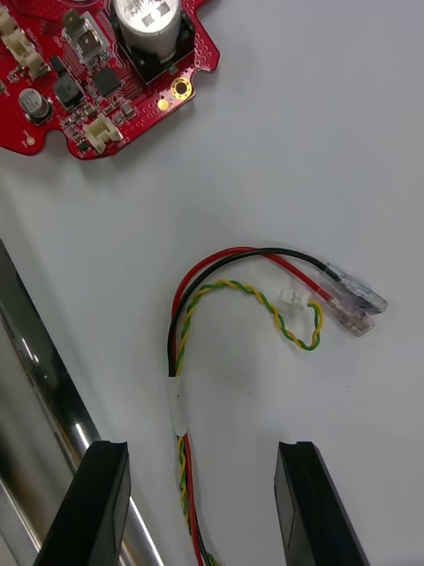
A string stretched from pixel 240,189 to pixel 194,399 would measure 0.075 m.
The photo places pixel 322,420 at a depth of 0.126 m.
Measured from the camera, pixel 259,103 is 0.105 m away.
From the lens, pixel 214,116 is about 0.106 m away.
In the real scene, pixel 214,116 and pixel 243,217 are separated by 0.032 m, point to point.
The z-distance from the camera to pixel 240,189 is 0.111 m.
